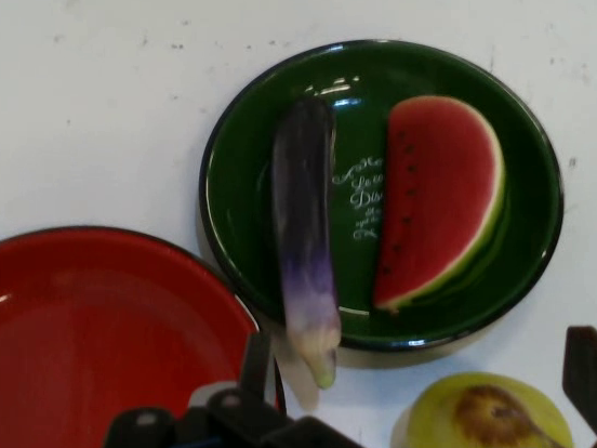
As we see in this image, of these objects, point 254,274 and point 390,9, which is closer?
point 254,274

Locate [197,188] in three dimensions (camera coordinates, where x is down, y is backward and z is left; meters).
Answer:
(-0.024, -0.443, 0.069)

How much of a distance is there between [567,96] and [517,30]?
69 millimetres

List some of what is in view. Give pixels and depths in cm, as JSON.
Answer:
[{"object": "eggplant", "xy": [304, 235], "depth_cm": 36.2}]

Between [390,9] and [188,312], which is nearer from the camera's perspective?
[188,312]

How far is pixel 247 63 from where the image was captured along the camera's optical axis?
0.495 meters

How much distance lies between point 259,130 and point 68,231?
141 mm

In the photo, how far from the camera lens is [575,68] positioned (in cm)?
48.4

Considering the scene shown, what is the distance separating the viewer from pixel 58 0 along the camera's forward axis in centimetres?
53.2

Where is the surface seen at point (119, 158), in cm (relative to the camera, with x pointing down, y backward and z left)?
(-4.6, -45.6, 12.4)

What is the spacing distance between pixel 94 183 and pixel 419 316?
23.4 cm

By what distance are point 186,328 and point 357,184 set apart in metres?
0.148

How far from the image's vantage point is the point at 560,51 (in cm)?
49.2

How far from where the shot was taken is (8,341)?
0.386 meters

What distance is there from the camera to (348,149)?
0.452 meters

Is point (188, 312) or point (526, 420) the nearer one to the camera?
point (526, 420)

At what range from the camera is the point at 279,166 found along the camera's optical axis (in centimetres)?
39.3

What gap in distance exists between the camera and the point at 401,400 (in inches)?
14.58
